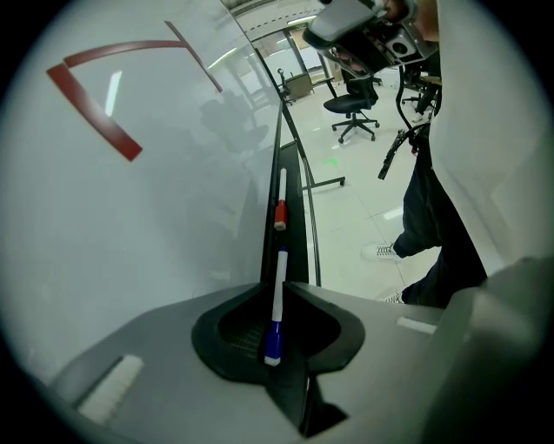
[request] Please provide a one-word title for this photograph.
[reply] Whiteboard
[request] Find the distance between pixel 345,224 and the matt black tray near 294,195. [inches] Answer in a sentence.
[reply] It's about 36.2 in.
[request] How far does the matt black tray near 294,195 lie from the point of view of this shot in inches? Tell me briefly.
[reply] Close to 7.0 in.
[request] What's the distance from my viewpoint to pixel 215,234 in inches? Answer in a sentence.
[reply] It's about 3.4 in away.
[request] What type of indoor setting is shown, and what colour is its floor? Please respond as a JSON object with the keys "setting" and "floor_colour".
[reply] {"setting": "office", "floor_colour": "white"}
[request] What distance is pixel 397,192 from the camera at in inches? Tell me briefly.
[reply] Approximately 34.7 in.
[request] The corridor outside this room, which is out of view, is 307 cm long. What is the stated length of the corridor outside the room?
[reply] 307 cm
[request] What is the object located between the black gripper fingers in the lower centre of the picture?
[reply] It is a white marker with a blue cap.
